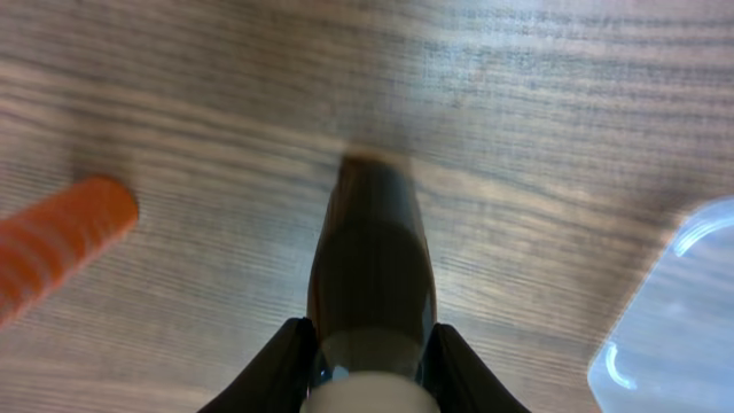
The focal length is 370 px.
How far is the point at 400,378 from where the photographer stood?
7.0 centimetres

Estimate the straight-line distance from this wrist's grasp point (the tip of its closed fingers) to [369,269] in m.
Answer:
0.018

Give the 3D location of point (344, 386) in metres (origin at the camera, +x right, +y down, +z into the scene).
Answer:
(-0.004, 0.033, 0.068)

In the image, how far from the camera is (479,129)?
5.42 inches

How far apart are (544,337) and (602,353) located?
3.2 cm

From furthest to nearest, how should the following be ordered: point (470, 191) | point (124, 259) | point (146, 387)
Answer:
point (146, 387) > point (124, 259) > point (470, 191)

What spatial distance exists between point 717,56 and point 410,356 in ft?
0.469

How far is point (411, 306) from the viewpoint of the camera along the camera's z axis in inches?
3.56

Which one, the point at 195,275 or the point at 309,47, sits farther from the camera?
the point at 195,275

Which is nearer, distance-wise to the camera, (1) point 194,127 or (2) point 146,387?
(1) point 194,127

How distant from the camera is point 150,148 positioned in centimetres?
14.7

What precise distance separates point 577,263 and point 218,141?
0.158 m

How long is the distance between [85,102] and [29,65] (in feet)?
0.069

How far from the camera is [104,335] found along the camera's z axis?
0.194 m

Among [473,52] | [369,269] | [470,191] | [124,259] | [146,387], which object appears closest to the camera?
[369,269]

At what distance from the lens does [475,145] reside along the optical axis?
140 mm

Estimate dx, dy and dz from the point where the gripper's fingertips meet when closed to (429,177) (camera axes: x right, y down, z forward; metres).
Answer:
(0.025, -0.046, 0.052)

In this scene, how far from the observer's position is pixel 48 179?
156mm

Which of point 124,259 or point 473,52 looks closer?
point 473,52

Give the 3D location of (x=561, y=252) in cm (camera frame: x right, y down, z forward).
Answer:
(8.3, 1.9, 15.9)

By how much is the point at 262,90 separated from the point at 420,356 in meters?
0.106

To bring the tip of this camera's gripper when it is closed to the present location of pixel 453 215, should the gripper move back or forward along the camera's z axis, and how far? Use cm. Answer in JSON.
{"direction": "forward", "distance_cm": 5.8}

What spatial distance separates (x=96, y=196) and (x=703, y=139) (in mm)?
230

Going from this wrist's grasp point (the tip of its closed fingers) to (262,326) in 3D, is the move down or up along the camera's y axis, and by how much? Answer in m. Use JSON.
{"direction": "down", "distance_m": 0.025}

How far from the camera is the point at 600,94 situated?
0.428 ft

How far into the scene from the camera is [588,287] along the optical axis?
0.544 ft

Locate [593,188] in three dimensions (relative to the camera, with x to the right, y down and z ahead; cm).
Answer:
(8.8, -0.7, 14.6)
